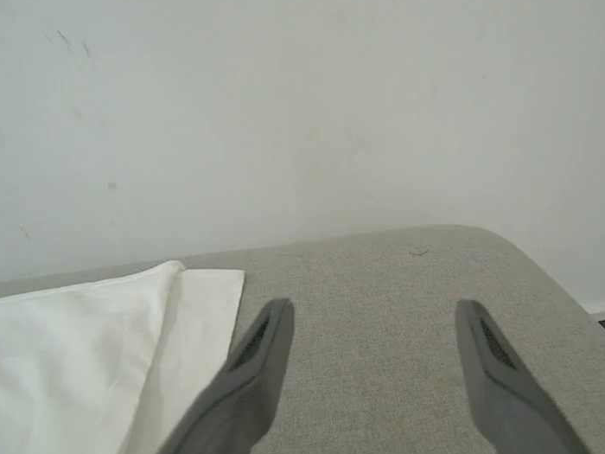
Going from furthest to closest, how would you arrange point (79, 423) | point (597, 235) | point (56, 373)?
point (597, 235) → point (56, 373) → point (79, 423)

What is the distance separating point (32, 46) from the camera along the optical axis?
0.491 m

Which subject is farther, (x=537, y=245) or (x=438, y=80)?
(x=537, y=245)

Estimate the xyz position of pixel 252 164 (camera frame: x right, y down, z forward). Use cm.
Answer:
(-6.1, -7.7, 55.8)

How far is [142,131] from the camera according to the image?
53.6 centimetres

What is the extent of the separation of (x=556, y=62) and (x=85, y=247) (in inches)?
25.55

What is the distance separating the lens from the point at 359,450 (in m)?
0.223

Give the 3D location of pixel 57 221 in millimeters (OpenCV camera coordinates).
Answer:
(-303, -5, 588)

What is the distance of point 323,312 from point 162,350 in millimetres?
117

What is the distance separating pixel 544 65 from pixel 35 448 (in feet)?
1.995

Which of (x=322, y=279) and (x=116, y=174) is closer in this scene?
(x=322, y=279)

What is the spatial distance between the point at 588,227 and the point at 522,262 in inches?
12.64

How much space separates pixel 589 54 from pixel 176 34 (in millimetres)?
490

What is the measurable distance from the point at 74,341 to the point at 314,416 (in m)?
0.190

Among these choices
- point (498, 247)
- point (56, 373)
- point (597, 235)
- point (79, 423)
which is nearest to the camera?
point (79, 423)

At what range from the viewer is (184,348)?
1.024 feet

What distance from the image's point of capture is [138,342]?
1.026 feet

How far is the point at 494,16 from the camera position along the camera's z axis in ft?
1.571

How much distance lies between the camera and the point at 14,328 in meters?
0.360

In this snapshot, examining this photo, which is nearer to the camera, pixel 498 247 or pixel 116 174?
pixel 498 247

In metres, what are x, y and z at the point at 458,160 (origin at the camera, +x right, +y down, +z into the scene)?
(0.210, -0.091, 0.560)

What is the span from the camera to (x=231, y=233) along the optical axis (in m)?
0.603

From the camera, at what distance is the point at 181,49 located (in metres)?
0.494
